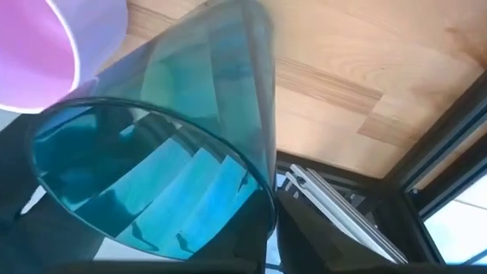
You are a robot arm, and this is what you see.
Q: distance gripper fingertips→the pink mug in inches? No need to be exact. Write numbers in words.
A: eight inches
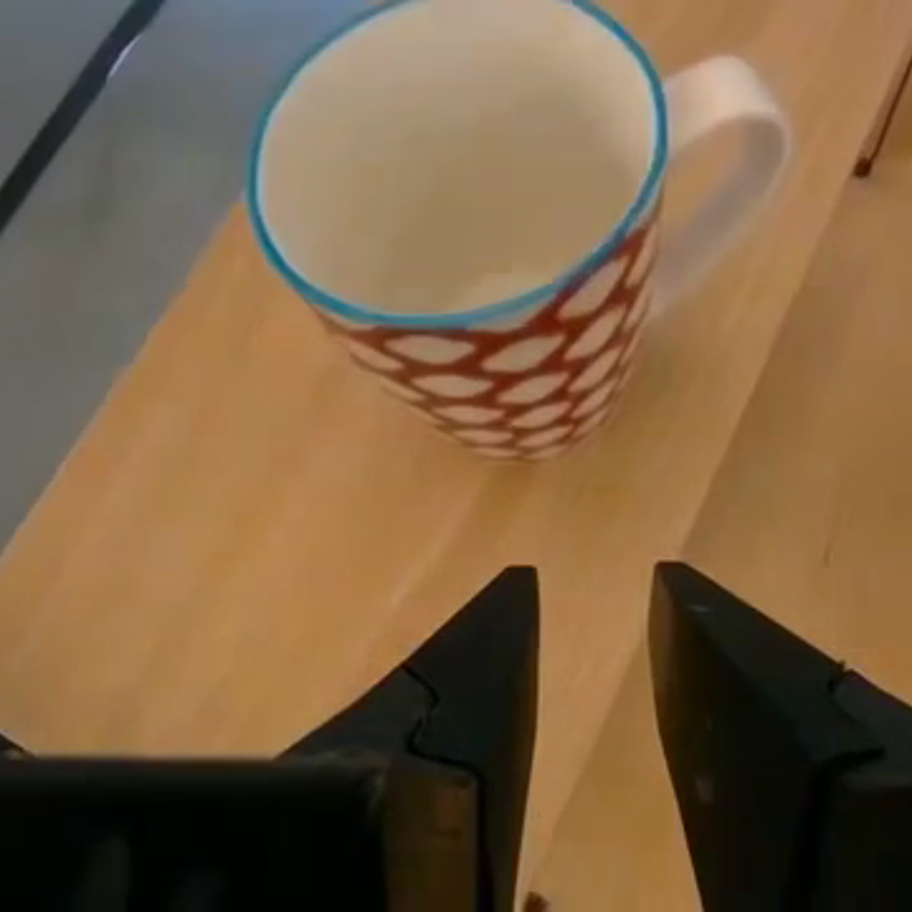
Q: distance gripper fingertips→the red-and-white patterned mug in inches? No need to be exact. Write numbers in words.
A: five inches
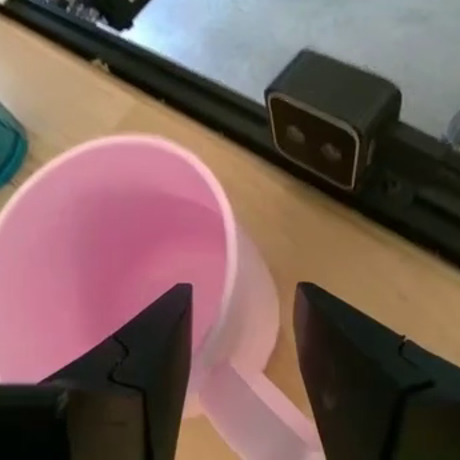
Q: distance gripper fingertips→the pink mug in inches? No need to be exact. Write numbers in words.
A: three inches
